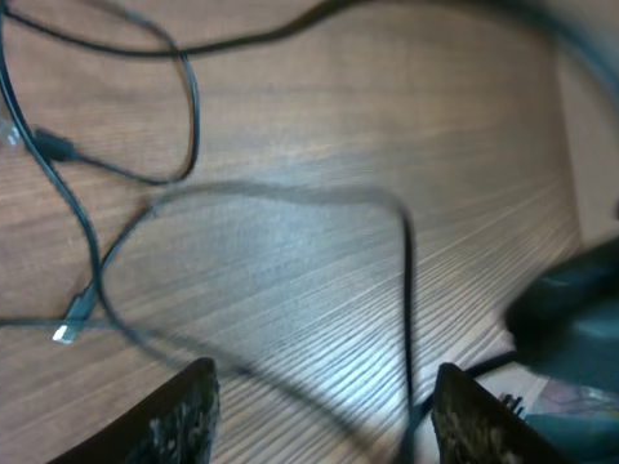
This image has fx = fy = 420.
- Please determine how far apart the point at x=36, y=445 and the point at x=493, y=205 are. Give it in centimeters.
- 49.7 cm.
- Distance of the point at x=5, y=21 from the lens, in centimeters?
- 20.4 cm.
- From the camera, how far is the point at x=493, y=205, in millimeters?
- 516 mm.
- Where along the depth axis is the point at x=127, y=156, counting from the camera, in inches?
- 9.3 in.
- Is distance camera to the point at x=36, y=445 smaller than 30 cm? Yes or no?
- Yes.
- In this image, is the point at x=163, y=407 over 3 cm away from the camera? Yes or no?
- Yes.
